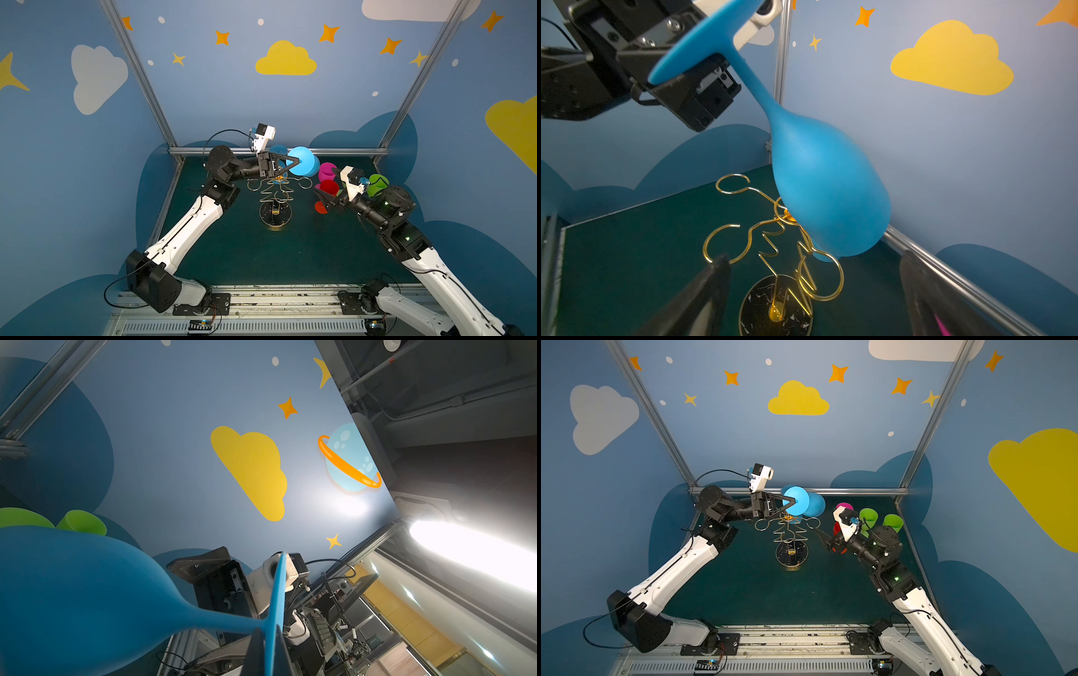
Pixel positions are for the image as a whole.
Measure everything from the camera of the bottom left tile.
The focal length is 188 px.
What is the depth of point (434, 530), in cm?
59.5
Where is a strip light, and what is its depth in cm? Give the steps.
Position in the image: (470, 552)
Opposite edges: (470, 567), (483, 534)
Size in pixels = √((483 - 470)² + (567 - 534)²) = 35 px
Real size ≈ 8.9 cm
Distance = focal length · real size / size in pixels = 188 · 8.9 / 35 = 47.8 cm
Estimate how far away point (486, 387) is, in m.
1.659
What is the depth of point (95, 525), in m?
0.485
